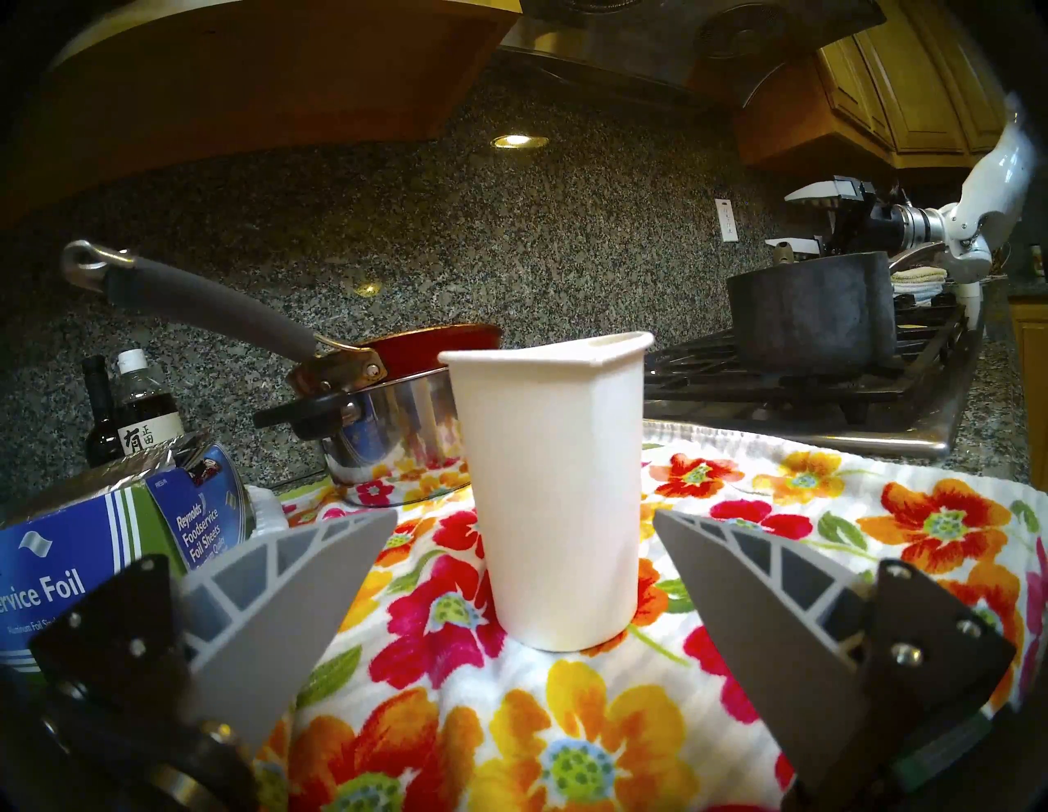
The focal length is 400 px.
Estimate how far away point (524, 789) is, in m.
0.088
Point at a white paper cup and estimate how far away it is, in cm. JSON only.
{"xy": [551, 416], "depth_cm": 11.0}
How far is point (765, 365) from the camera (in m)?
0.335
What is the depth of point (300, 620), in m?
0.070
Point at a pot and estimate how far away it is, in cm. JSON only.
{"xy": [816, 317], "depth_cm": 29.1}
